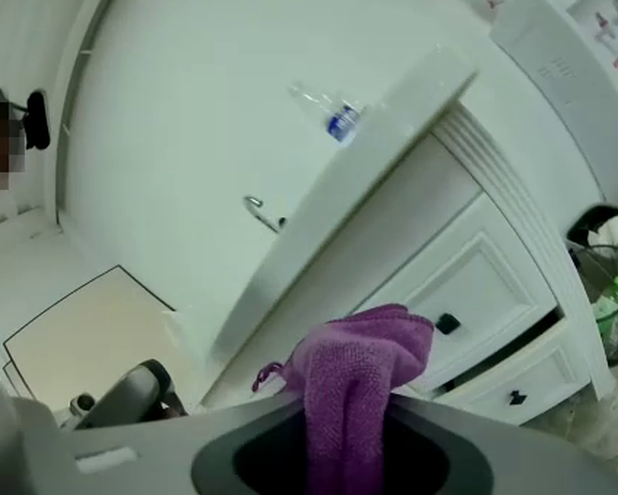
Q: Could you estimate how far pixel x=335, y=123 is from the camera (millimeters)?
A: approximately 359 mm
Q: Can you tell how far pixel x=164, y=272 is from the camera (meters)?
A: approximately 1.16 m
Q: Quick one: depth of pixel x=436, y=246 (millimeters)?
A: approximately 247 mm
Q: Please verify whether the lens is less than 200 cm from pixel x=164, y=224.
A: yes
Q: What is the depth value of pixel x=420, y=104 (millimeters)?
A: approximately 170 mm
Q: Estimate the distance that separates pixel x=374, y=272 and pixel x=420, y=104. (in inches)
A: approximately 8 in
